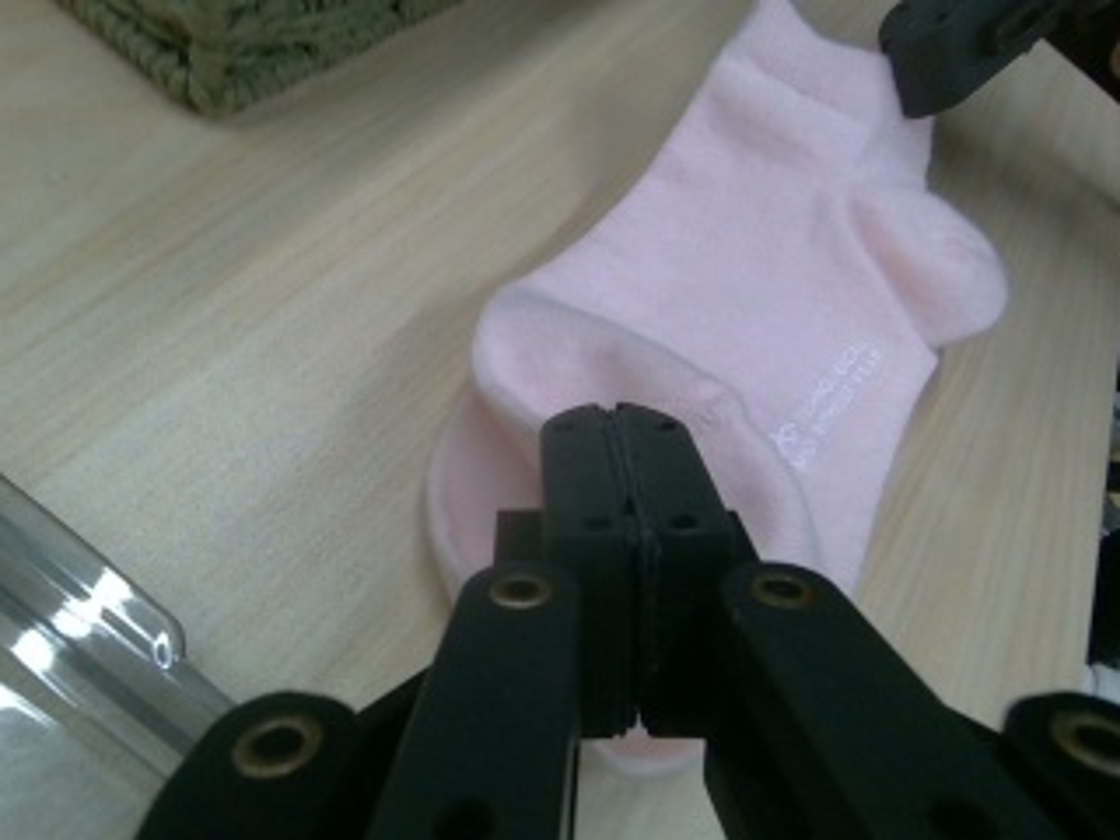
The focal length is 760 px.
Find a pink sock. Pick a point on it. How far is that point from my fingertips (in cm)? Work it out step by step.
Where the fingertips would meet: at (601, 470), depth ~ 11.4 cm
Pink sock: at (771, 264), depth ~ 17.2 cm
Forward = object depth - fingertip depth = 17.2 - 11.4 = 5.8 cm
Right of the fingertips ~ 4.4 cm
Down from the fingertips ~ -4.3 cm
Total distance = sqrt(forward**2 + right**2 + down**2) = sqrt(5.8**2 + 4.4**2 + (-4.3)**2) = 8.5 cm
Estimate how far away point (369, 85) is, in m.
0.17
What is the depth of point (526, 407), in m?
0.12
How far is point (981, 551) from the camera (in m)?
0.19
